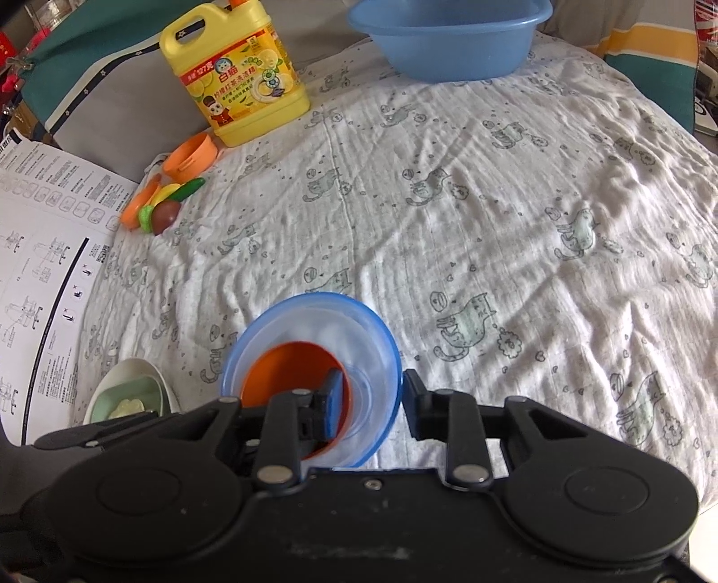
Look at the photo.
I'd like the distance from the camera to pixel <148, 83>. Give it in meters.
0.433 meters.
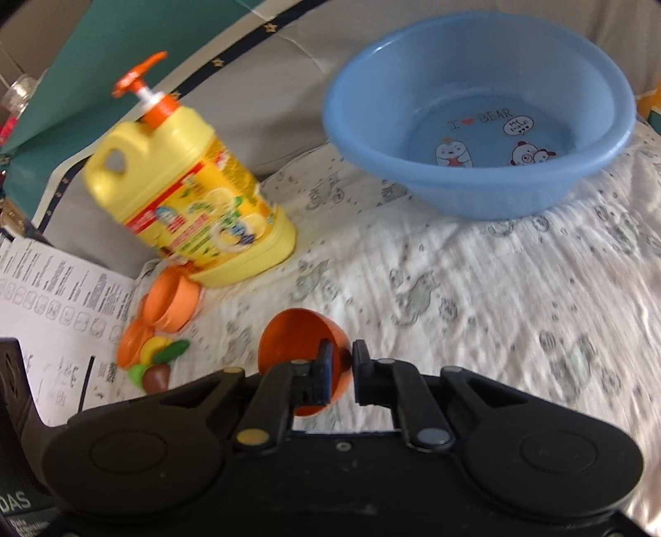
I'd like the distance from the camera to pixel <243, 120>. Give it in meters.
0.354 meters.
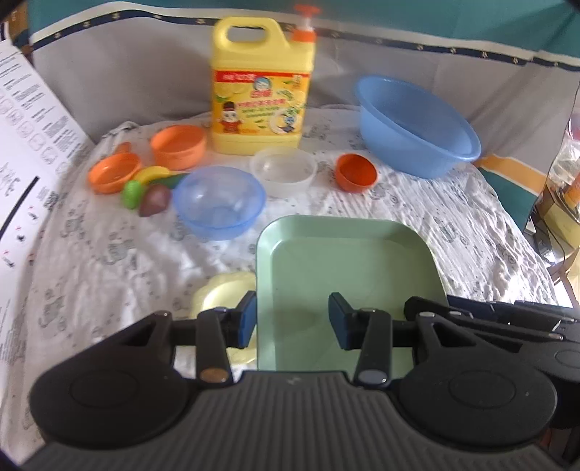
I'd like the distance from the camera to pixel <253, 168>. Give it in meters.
0.361 meters.
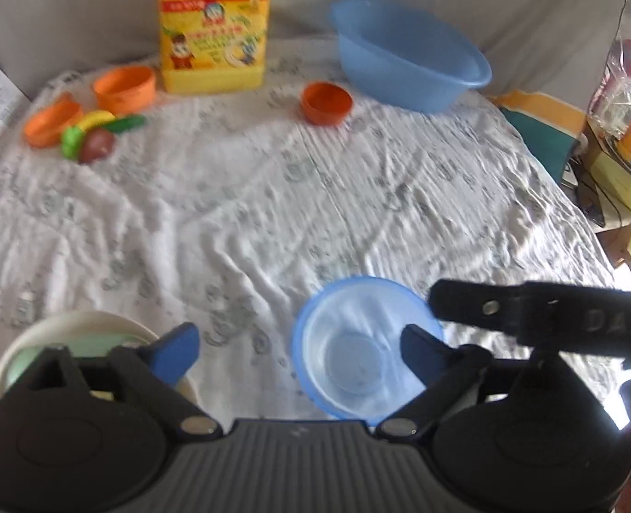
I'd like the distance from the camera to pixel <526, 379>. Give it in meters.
0.076 meters.
